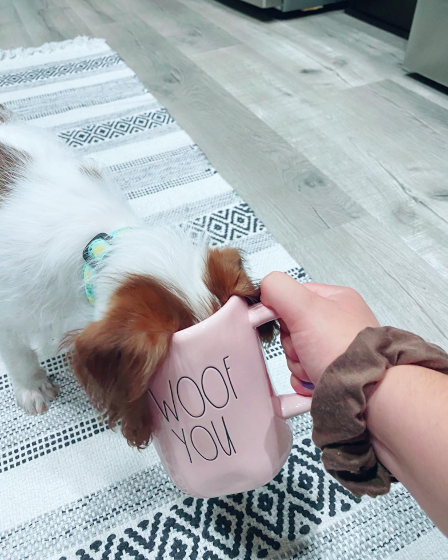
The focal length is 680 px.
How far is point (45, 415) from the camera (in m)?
0.648
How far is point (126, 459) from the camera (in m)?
0.609
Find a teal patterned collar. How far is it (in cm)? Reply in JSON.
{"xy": [96, 258], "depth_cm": 48.1}
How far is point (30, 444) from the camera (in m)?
0.626
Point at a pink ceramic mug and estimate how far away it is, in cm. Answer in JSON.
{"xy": [222, 406], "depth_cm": 41.8}
